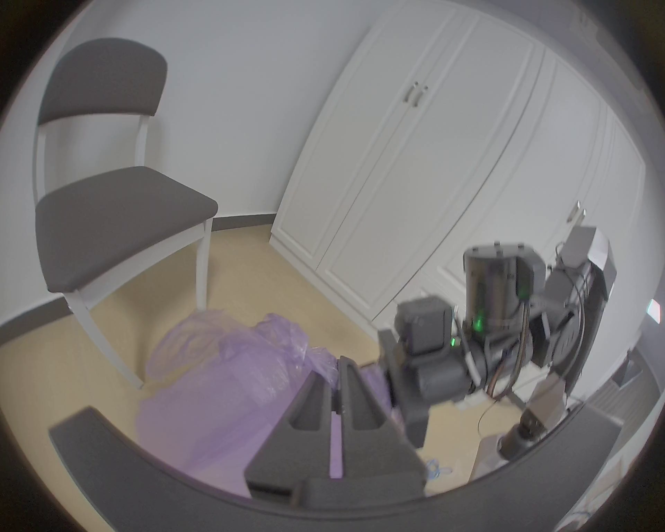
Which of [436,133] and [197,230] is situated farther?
[436,133]

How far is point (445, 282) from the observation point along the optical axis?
64.8 cm

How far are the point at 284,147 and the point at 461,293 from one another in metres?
1.214

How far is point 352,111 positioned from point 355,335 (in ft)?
3.521

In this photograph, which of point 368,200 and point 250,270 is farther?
point 250,270

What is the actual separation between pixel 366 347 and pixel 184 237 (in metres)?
0.855

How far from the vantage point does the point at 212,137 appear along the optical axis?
601mm

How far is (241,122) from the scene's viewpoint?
656 millimetres

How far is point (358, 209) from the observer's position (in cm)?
76.1

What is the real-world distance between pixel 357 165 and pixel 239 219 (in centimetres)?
81.1

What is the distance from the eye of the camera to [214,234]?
3.086 ft

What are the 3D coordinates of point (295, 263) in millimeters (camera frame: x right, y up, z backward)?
(-209, 18, -1043)

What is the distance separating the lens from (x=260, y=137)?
792 mm

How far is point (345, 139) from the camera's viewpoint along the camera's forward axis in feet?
2.295

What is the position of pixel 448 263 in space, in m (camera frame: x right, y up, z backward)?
(0.458, 0.012, -0.627)

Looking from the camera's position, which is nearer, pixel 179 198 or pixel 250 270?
pixel 179 198

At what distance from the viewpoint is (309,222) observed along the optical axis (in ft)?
2.999

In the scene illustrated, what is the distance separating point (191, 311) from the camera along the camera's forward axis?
551 millimetres

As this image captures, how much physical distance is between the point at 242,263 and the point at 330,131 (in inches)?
31.10

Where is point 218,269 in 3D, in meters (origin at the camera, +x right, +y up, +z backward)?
(-0.541, -0.013, -0.770)

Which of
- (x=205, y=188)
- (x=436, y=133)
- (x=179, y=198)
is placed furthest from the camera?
(x=205, y=188)

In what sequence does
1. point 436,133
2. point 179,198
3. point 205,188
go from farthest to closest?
point 205,188 > point 436,133 > point 179,198

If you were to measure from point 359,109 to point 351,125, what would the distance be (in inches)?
3.30
